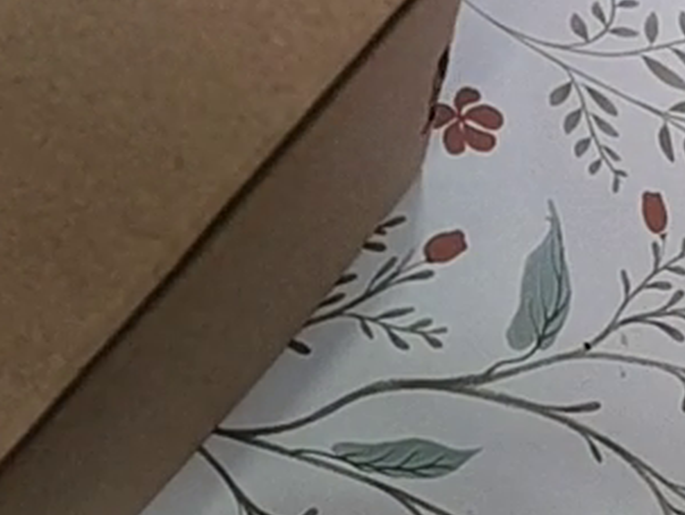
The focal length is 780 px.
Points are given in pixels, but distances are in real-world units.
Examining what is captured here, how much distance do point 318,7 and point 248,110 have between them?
13mm

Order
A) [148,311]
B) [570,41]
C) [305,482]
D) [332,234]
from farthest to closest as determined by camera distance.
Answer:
[570,41], [305,482], [332,234], [148,311]

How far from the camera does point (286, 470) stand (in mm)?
156

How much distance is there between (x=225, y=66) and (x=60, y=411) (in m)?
0.037

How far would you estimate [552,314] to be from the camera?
16.2 centimetres

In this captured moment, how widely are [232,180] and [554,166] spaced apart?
0.380 feet

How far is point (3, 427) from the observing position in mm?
65

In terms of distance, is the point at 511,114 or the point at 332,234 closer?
the point at 332,234

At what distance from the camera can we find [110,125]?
0.072m

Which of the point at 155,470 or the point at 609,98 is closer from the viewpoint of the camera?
the point at 155,470

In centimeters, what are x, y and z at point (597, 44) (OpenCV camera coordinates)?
(6.3, -5.0, 17.6)

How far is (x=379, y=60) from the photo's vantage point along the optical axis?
0.254ft

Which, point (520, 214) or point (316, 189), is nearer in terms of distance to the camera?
point (316, 189)

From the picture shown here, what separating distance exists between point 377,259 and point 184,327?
0.087 m

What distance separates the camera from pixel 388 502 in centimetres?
15.4

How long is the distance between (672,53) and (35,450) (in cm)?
16.8

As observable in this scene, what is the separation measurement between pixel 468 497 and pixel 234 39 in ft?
0.370

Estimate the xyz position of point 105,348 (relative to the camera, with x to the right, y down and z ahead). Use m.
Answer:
(-0.022, 0.009, 0.068)

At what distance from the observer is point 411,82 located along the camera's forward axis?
0.317 feet

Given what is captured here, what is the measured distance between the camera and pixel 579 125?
172mm

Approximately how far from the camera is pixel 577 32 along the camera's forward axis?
0.177m

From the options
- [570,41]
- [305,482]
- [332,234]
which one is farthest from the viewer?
[570,41]

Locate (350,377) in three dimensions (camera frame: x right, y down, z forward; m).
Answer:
(0.002, 0.025, 0.160)
